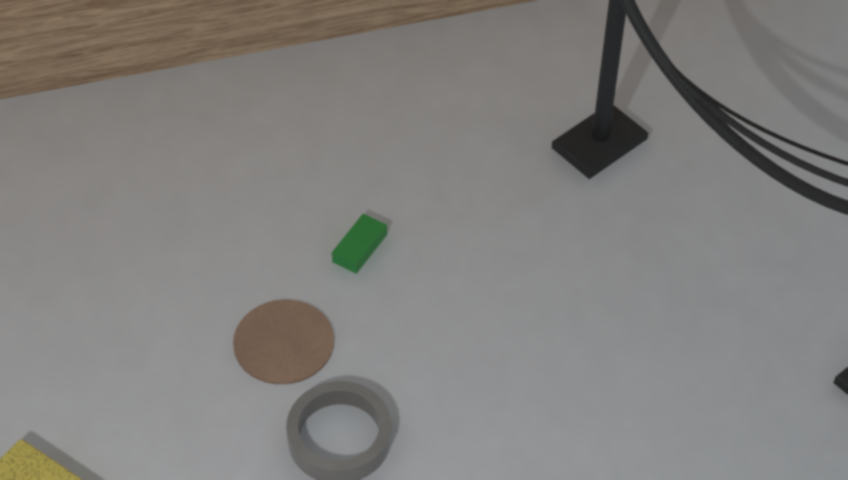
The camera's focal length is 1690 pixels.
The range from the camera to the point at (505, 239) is 175 cm.
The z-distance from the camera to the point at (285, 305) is 169 cm.
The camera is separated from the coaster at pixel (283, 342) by 166 cm.
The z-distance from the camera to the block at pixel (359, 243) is 172 cm.
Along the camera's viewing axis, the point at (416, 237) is 175 cm out.
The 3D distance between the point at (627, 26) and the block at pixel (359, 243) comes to 45 cm.
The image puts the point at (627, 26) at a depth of 194 cm.
